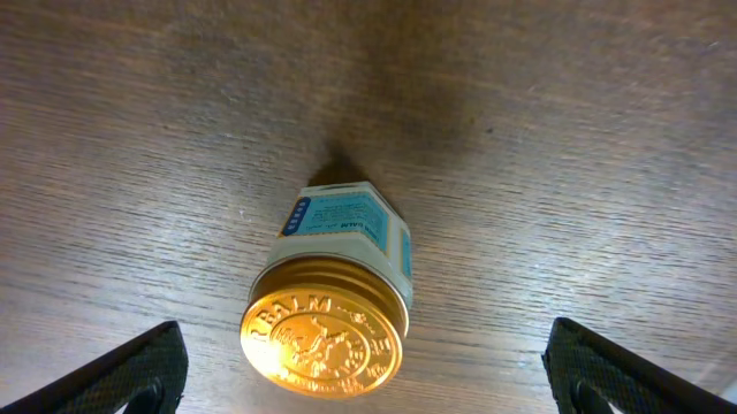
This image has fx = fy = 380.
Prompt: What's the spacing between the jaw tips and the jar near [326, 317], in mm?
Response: 19mm

